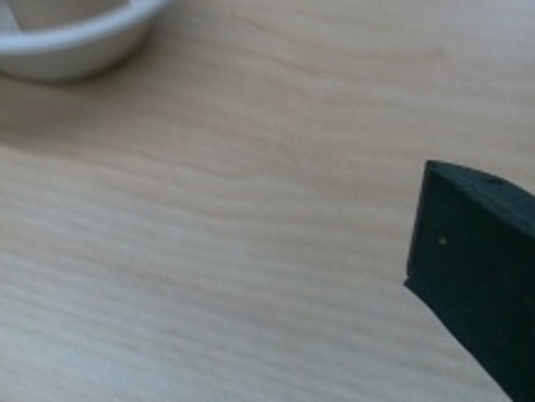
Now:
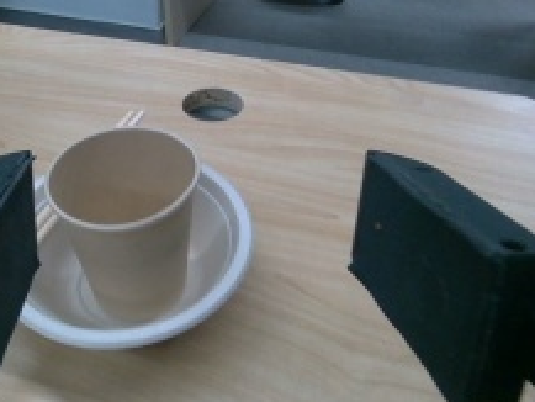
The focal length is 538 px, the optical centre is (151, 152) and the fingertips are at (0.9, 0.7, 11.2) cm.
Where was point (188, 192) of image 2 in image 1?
out of view
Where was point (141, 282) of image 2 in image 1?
out of view
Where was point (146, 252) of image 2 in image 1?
out of view
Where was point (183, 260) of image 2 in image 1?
out of view
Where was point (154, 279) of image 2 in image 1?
out of view
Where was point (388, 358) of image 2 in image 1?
[351, 79]
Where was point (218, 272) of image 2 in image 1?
out of view
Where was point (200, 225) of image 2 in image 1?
out of view
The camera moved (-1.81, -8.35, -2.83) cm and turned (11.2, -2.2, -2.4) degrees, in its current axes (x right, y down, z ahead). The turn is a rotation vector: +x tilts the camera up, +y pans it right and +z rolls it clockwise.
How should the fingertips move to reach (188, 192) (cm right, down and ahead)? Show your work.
Match in image 1: out of view, so can't triangulate
Depth by eye ≈ 23.7 cm
Right of the camera = (x − centre x) × depth / focal length = (188 − 151) × 23.7 / 538 = 1.6 cm
Down from the camera = (y − centre y) × depth / focal length = (192 − 152) × 23.7 / 538 = 1.8 cm
From the fingertips = (right, down, depth) − fingertips = (1.6, 1.8, 23.7) − (0.9, 0.7, 11.2) = (0.7, 1.1, 12.5) cm
Between the fingers? no
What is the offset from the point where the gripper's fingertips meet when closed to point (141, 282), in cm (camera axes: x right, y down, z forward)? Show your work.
Match in image 1: out of view, so can't triangulate
Depth by eye ≈ 25.6 cm
Right of the camera = (x − centre x) × depth / focal length = (141 − 151) × 25.6 / 538 = -0.5 cm
Down from the camera = (y − centre y) × depth / focal length = (282 − 152) × 25.6 / 538 = 6.2 cm
From the fingertips = (right, down, depth) − fingertips = (-0.5, 6.2, 25.6) − (0.9, 0.7, 11.2) = (-1.4, 5.5, 14.4) cm
Between the fingers? no
